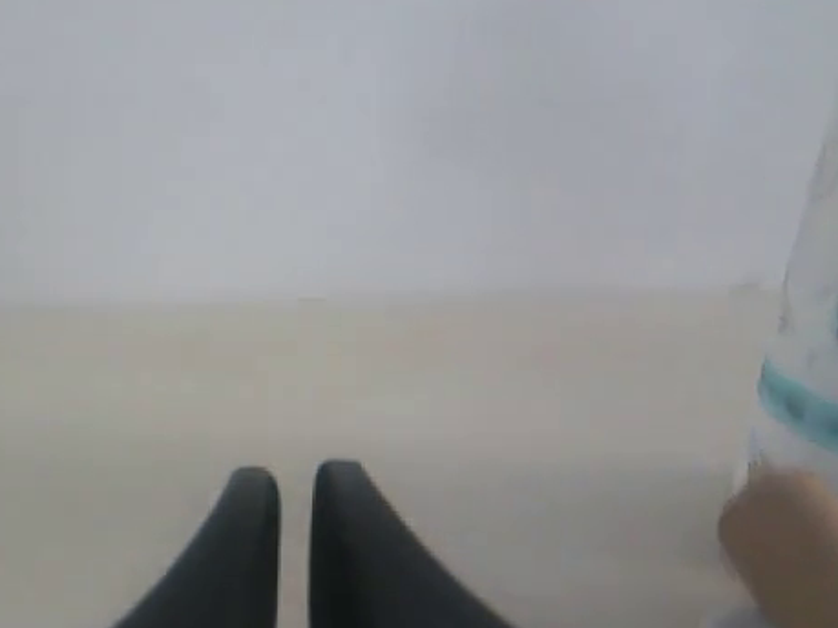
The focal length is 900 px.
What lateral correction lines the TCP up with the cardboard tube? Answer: 0.191m right
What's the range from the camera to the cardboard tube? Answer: 0.347m
